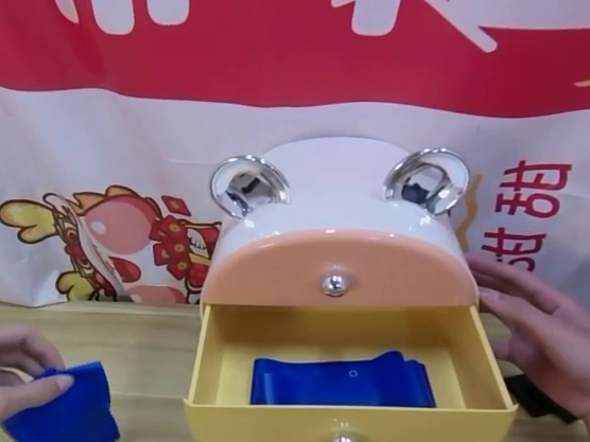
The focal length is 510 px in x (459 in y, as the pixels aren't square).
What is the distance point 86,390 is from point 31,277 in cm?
34.1

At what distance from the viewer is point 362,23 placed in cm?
45.1

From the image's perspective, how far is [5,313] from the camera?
2.194 ft

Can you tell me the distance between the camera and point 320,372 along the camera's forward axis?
0.432 metres

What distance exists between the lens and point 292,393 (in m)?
0.408

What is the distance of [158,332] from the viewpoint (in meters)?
0.623

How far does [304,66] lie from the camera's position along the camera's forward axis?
0.475m

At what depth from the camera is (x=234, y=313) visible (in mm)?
500

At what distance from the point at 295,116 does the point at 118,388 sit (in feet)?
1.233

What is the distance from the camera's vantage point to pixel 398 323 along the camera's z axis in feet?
1.609

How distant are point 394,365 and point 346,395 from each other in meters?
0.056

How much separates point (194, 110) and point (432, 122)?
0.737ft

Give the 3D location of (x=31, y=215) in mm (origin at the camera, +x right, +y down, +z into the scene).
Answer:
(-329, -9, 616)

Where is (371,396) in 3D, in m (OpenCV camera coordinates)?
(0.062, 0.158, 0.403)

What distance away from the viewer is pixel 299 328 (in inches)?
19.24

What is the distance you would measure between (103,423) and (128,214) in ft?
0.881

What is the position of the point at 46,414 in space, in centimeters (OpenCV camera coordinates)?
(-18.6, 16.0, 35.1)
